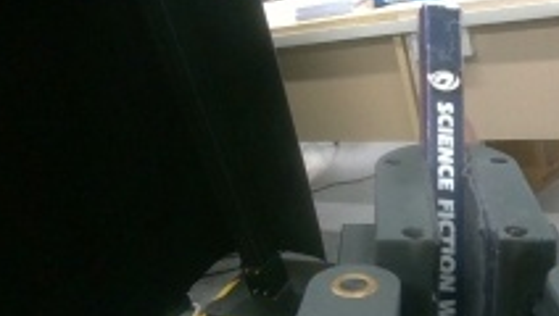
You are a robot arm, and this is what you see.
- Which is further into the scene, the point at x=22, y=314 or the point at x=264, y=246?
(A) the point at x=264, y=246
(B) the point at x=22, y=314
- A
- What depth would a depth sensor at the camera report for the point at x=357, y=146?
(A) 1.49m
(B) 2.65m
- B
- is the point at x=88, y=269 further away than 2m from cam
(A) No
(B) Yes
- A
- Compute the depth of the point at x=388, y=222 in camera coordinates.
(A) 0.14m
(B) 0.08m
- B
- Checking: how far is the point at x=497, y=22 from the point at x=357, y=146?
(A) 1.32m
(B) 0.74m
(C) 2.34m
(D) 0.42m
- A
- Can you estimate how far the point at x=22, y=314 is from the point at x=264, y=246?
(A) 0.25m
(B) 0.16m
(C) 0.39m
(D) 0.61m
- D
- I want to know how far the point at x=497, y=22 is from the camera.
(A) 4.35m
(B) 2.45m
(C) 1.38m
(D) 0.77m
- C
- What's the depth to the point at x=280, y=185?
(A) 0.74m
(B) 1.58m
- B
